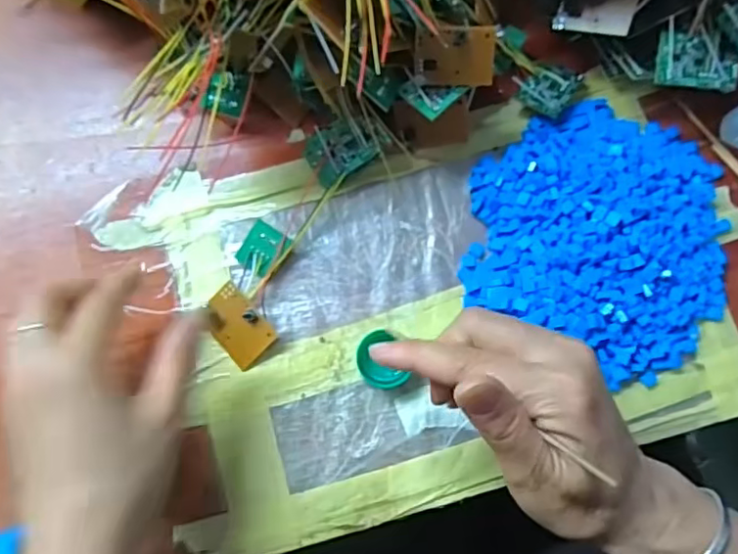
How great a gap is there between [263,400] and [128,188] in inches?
6.11

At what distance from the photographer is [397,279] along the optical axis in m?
0.360

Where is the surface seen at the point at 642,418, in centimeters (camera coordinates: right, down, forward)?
(15.7, 8.1, 34.6)

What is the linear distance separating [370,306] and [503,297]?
77 millimetres

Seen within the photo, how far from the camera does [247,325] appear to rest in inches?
13.49

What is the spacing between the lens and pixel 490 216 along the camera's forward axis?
1.201 ft

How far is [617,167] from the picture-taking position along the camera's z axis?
35.9 cm

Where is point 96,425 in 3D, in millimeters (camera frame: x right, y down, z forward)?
(-112, 61, 248)

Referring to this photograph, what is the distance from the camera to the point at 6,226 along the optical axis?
36.7 centimetres

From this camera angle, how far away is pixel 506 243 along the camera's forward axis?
14.19 inches

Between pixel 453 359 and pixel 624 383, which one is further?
pixel 624 383

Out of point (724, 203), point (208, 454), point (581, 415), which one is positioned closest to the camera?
point (581, 415)

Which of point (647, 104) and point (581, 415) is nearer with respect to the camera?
point (581, 415)

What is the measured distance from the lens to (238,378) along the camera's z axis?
34.3 centimetres

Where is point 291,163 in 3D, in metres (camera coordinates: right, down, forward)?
(-0.049, -0.071, 0.378)

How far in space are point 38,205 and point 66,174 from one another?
2.5 cm

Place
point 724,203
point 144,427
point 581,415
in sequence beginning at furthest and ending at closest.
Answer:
point 724,203 → point 144,427 → point 581,415

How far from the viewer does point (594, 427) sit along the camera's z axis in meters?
0.238

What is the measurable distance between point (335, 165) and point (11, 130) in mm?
209

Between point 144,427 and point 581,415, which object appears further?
point 144,427

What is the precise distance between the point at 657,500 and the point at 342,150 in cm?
24.4

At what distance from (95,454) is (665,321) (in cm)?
30.1

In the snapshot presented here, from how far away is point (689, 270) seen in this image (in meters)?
0.354
